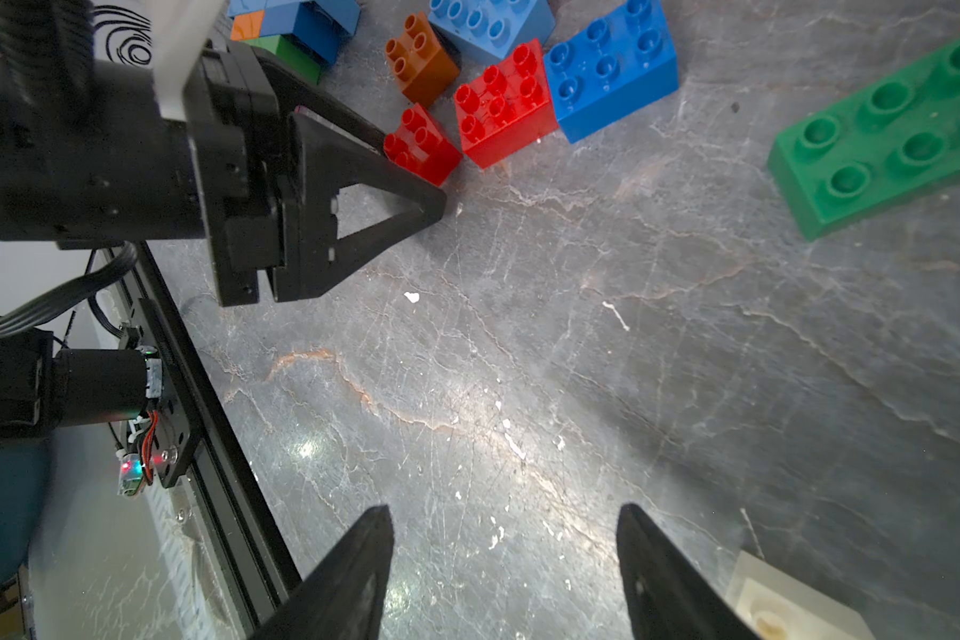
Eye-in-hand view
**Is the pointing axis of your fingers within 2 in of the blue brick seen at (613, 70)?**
Nope

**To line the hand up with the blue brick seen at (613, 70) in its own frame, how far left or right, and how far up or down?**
The sideways and vertical offset from the gripper's axis to the blue brick seen at (613, 70) is 1.7 in to the right and 4.2 in up.

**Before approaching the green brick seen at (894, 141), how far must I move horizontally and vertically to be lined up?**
Go 4.3 in to the right and 3.3 in up.

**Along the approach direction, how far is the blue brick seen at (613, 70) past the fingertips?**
About 4.1 in, forward only.

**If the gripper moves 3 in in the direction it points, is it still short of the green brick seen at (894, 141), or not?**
Nope

